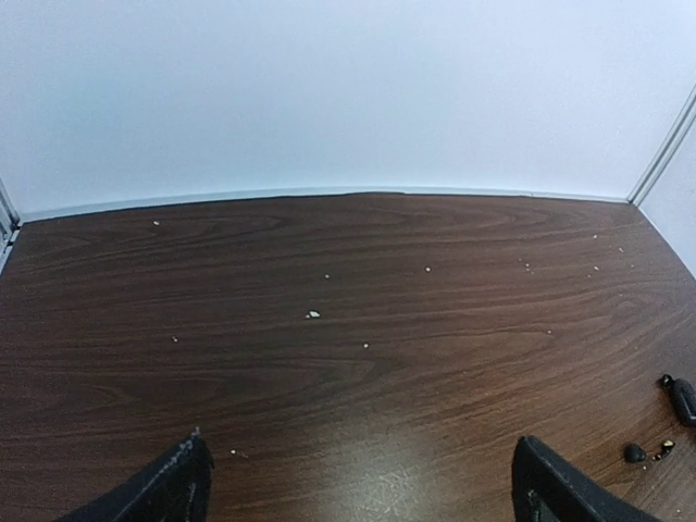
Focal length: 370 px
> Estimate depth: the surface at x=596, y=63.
0.416 metres.
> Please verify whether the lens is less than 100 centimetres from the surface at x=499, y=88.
Yes
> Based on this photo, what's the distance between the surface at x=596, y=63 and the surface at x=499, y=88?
They're about 0.189 metres apart.
